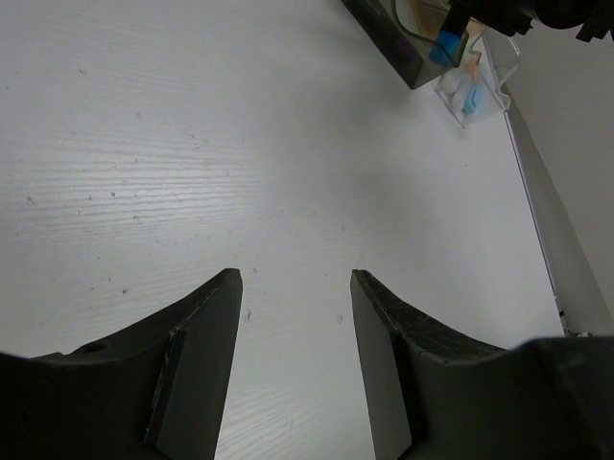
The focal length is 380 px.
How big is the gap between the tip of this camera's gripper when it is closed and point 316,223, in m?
0.189

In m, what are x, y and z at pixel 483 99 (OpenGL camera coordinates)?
(0.254, 0.200, -0.546)

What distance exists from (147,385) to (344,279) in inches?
11.24

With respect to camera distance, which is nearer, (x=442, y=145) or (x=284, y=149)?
(x=284, y=149)

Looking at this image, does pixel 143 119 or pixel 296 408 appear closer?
pixel 143 119

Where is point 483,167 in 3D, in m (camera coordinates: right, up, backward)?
(0.259, 0.102, -0.558)

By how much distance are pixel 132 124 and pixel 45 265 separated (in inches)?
4.26

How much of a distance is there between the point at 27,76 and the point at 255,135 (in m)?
0.156

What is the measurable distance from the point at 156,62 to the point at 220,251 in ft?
0.485

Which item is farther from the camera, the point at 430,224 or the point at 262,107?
the point at 430,224

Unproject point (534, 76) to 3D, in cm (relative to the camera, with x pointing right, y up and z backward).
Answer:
(41.1, 29.1, -67.9)

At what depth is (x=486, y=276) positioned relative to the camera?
0.498m

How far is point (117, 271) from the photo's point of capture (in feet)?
0.758

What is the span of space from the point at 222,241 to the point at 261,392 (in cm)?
11.3

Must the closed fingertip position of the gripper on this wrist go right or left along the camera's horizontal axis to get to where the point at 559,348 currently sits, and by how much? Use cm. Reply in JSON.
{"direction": "right", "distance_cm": 2.8}

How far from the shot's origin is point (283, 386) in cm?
28.3

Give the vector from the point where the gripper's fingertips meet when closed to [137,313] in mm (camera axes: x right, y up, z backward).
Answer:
(-102, -33, -84)

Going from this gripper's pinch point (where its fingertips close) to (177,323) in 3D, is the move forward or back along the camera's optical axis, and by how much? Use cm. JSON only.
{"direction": "back", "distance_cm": 6.0}

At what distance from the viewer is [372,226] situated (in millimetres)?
381

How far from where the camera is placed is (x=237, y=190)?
0.295m

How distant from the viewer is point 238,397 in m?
0.260

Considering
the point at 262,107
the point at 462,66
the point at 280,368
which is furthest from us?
the point at 462,66

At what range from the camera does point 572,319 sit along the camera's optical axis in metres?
0.673

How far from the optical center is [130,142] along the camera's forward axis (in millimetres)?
252

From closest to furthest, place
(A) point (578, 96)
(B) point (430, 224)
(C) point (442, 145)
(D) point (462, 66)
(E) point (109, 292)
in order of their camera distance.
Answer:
(E) point (109, 292) → (B) point (430, 224) → (C) point (442, 145) → (D) point (462, 66) → (A) point (578, 96)

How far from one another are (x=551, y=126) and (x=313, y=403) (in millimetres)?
659

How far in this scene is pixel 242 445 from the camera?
0.837 ft
